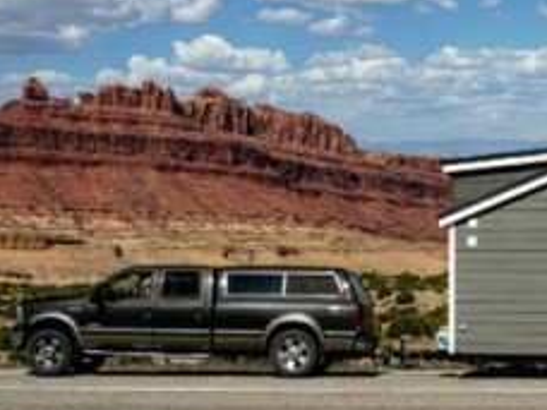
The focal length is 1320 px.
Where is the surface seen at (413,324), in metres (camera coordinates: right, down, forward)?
(3.70, 3.16, 34.57)

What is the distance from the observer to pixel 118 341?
2170 centimetres

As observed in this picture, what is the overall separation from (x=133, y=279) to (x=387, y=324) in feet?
47.5

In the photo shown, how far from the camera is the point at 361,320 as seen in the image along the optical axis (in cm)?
2110

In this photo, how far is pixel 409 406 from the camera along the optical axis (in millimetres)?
17275

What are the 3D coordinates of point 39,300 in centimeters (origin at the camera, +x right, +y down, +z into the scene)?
(-379, 157, 2243)

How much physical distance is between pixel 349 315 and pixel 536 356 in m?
3.03

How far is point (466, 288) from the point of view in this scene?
20808 millimetres

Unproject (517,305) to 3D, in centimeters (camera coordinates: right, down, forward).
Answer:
(385, 160, 2063)

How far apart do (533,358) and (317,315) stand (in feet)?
11.5

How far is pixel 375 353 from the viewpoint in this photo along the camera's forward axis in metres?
21.5

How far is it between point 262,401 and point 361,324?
11.5 ft

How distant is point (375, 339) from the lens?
2151 centimetres

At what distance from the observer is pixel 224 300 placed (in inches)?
848

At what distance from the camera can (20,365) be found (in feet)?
79.8

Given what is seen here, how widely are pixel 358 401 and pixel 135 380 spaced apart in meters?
4.56

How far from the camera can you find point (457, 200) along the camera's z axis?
24.1m

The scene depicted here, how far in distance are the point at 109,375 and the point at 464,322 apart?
19.1ft
